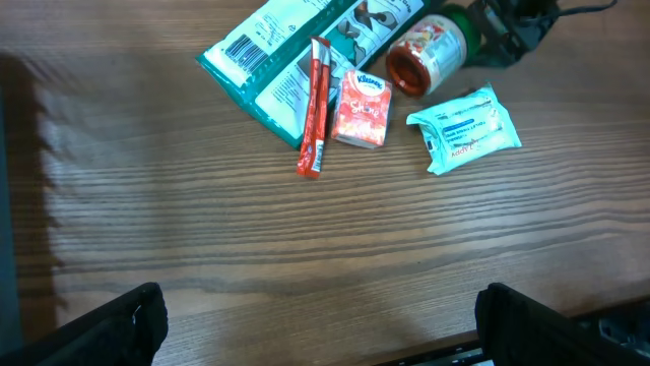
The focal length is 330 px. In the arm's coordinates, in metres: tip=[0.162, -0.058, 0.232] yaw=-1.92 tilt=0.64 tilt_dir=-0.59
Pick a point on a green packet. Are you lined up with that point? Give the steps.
Green packet: pixel (256, 62)
Going straight down, the gripper lands at: (282, 254)
Gap right in the picture ≈ -0.033 m
Gap up in the picture ≈ 0.199 m
Picture right, in the arm's axes = (cos(yaw), sin(yaw)) = (cos(-1.92), sin(-1.92)) = (-0.342, -0.940)
Picture up, in the arm's axes = (-sin(yaw), cos(yaw)) = (0.940, -0.342)
Move = gap right × picture right + gap up × picture up = -0.033 × (-0.342, -0.940) + 0.199 × (0.940, -0.342) = (0.198, -0.037) m
Goal = tip + move = (0.162, -0.058) + (0.198, -0.037) = (0.360, -0.095) m
Length of the move = √(0.198² + (-0.037)²) = 0.201 m
Lined up (within 0.02 m)? 0.201 ≥ 0.02, so no
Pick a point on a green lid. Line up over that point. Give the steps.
Green lid: pixel (470, 32)
Going straight down, the gripper lands at: (282, 254)
Gap right in the picture ≈ 0.181 m
Gap up in the picture ≈ 0.225 m
Picture right, in the arm's axes = (cos(yaw), sin(yaw)) = (cos(-1.92), sin(-1.92)) = (-0.342, -0.940)
Picture up, in the arm's axes = (-sin(yaw), cos(yaw)) = (0.940, -0.342)
Move = gap right × picture right + gap up × picture up = 0.181 × (-0.342, -0.940) + 0.225 × (0.940, -0.342) = (0.150, -0.247) m
Goal = tip + move = (0.162, -0.058) + (0.150, -0.247) = (0.312, -0.305) m
Length of the move = √(0.150² + (-0.247)²) = 0.289 m
Lined up to begin with (within 0.02 m)? 0.289 ≥ 0.02, so no
